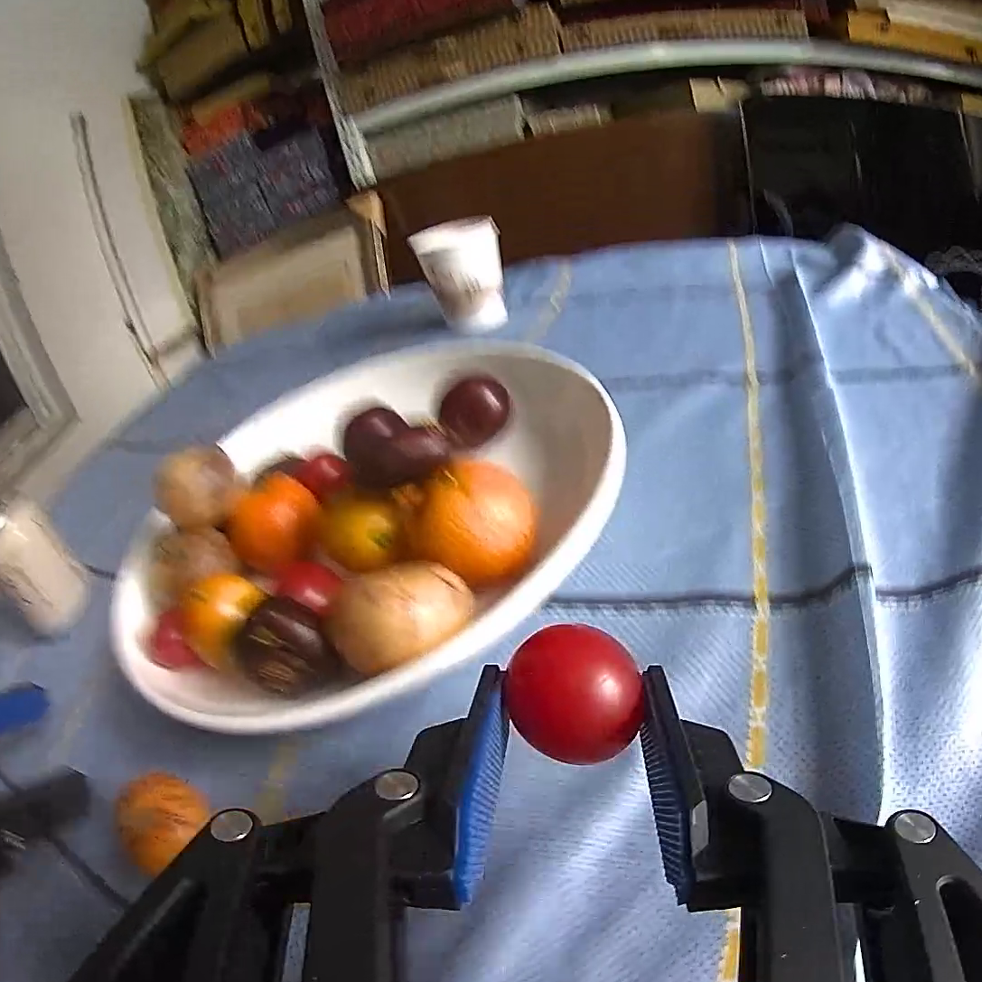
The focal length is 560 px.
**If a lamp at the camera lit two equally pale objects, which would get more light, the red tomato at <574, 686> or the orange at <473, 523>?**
the red tomato

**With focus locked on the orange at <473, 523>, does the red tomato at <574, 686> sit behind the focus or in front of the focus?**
in front of the focus

